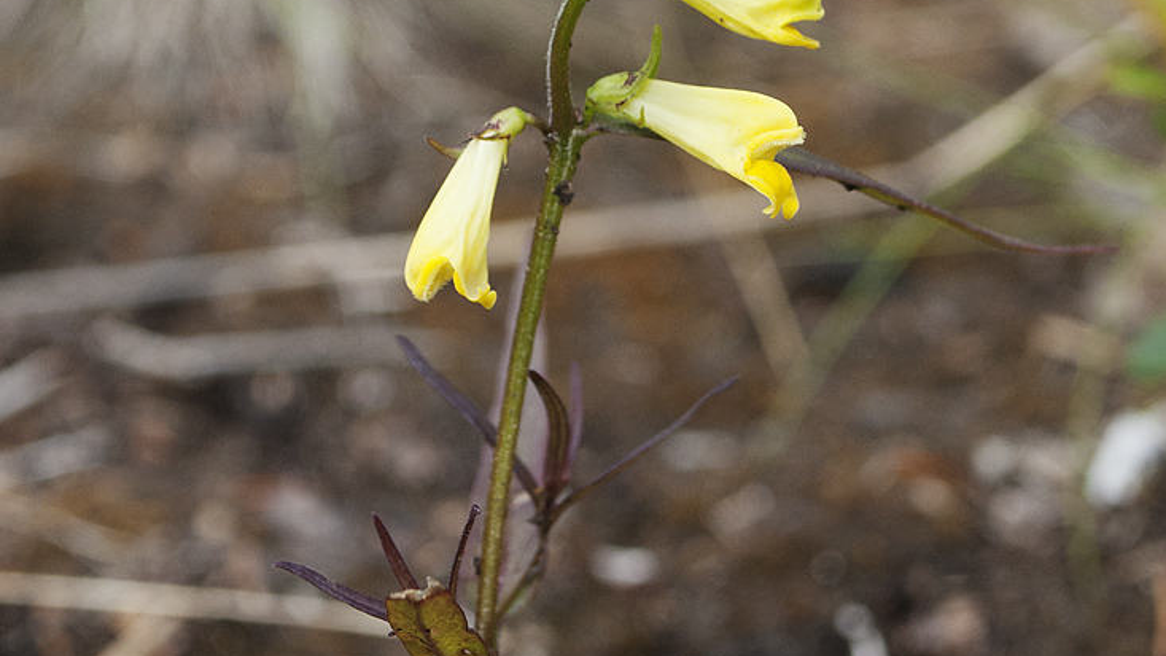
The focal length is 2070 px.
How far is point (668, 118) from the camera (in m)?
0.119
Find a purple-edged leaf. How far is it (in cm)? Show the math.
Location: (928, 209)
Edges: (775, 156), (1115, 252)
Size in the image = sqrt((1115 - 775)**2 + (252 - 156)**2) = 353 px
Physical size ~ 2.1 cm
Depth = focal length * physical size / size in the image = 2070 * 2.1 / 353 = 12.3 cm
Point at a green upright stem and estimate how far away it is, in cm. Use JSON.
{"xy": [493, 558], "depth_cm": 12.4}
